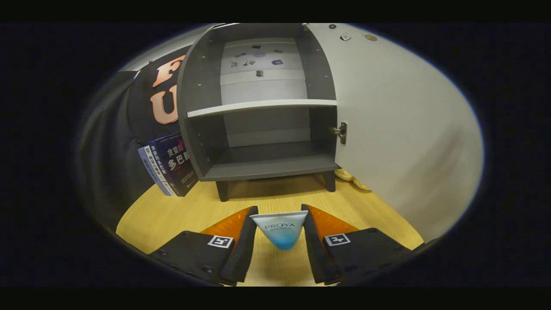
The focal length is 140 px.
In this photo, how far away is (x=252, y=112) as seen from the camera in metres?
0.545

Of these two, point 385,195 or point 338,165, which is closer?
point 385,195

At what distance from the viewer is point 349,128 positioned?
289mm

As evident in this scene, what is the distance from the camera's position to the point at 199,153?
334mm

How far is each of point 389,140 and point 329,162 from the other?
0.715 feet

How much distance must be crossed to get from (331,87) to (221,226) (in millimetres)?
418

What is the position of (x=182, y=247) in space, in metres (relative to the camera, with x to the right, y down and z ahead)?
(-0.059, 0.060, 0.053)

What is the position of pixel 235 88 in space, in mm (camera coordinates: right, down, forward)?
(-179, -346, 495)

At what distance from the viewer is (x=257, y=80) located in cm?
49.1

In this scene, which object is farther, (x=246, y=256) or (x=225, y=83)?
(x=225, y=83)

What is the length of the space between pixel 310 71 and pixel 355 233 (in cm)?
57.5

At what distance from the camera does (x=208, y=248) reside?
0.061 meters

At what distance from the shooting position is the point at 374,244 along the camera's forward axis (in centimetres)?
5.6

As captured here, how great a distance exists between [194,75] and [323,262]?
19.33 inches

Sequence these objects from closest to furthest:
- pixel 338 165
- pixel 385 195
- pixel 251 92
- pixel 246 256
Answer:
pixel 246 256
pixel 385 195
pixel 338 165
pixel 251 92

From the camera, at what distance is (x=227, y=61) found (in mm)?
429

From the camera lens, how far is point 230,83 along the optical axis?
481 mm

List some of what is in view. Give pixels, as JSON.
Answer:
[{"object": "open door", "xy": [400, 129]}, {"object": "tube", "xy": [280, 230]}]
